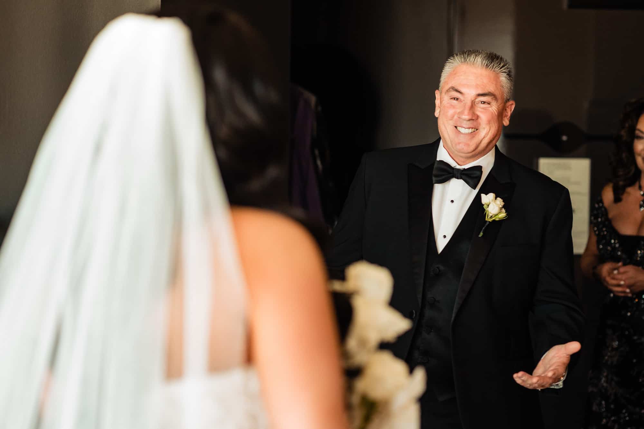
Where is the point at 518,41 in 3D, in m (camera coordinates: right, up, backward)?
(1.13, 0.99, -4.20)

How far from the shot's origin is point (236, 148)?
3.47 ft

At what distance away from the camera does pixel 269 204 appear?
1.04 meters

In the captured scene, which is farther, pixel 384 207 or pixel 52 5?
pixel 384 207

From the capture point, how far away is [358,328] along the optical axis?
1012mm

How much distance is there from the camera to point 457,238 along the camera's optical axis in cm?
245

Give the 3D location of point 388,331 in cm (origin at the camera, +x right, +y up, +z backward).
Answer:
(9, -16, -100)

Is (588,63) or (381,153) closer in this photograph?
(381,153)

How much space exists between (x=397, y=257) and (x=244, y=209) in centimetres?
150

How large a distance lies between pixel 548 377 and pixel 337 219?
180 cm

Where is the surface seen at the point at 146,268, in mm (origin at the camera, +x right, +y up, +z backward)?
(-245, -76, -1023)

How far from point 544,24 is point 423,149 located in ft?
6.36

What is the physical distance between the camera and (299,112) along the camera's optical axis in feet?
11.2

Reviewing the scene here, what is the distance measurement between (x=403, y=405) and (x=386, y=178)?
1.72 m

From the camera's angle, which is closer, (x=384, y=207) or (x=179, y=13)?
(x=179, y=13)

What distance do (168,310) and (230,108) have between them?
30cm

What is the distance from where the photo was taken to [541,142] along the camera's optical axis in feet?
13.8

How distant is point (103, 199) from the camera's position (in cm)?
106

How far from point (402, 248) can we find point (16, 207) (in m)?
1.23

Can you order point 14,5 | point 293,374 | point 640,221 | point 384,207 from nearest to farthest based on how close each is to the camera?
point 293,374, point 14,5, point 384,207, point 640,221

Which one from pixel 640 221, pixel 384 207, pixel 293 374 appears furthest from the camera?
pixel 640 221

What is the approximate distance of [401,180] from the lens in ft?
8.60

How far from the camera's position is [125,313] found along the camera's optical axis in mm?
1021
